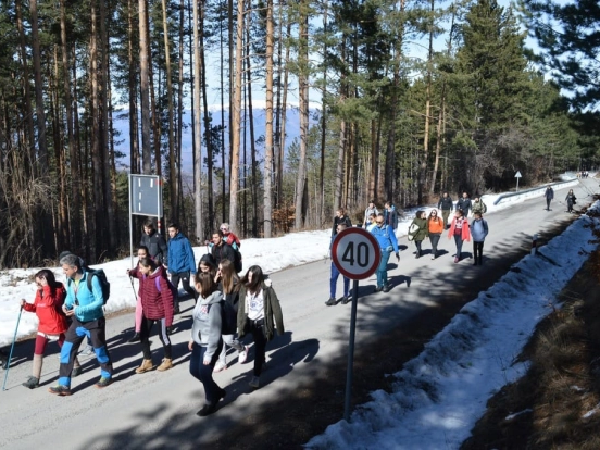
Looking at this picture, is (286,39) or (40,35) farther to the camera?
(40,35)

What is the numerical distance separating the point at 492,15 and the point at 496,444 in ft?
153

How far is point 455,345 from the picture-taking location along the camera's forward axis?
8537mm

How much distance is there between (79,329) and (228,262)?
2281mm

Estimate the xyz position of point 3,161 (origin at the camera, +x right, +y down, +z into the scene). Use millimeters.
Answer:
(-9409, -2021, 14824)

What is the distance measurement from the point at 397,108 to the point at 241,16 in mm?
16004

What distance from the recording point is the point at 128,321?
10035mm

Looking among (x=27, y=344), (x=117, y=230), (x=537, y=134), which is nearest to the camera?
(x=27, y=344)

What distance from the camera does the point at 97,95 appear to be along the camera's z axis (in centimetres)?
2474

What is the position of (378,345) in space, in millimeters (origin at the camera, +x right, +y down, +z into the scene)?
(1363, 2095, 8581)

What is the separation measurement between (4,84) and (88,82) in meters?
5.83

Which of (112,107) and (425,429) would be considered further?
(112,107)

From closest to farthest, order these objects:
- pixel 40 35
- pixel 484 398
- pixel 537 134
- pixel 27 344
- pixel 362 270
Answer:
pixel 362 270, pixel 484 398, pixel 27 344, pixel 40 35, pixel 537 134

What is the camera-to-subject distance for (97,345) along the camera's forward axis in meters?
6.65

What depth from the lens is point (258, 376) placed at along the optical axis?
6905mm

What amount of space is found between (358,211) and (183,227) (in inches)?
612

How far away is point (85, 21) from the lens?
24.4 m

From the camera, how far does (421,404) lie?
6.68m

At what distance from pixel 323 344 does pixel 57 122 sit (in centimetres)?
2675

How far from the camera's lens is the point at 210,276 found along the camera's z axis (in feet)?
20.1

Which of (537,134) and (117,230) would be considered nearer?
(117,230)

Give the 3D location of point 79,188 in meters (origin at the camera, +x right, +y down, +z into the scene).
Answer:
(-14.15, -2.34, 30.33)

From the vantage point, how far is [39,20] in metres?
24.7
